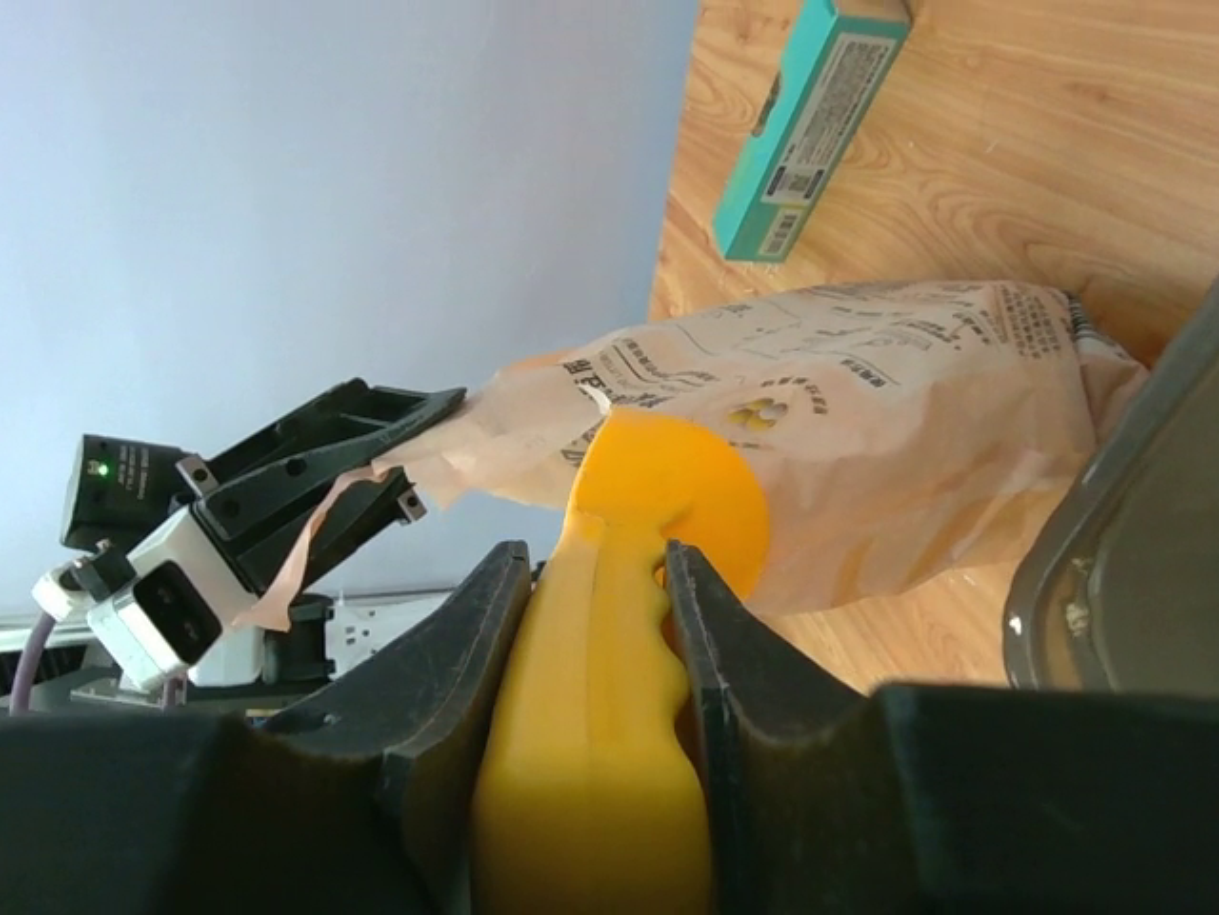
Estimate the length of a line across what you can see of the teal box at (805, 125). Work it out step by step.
Real size ≈ 5.8 cm
Endpoints: (764, 105), (846, 146)
Apparent size = √((846 - 764)² + (146 - 105)²) = 92 px
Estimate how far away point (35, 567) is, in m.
0.933
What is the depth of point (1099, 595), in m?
0.270
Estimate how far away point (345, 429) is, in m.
0.392
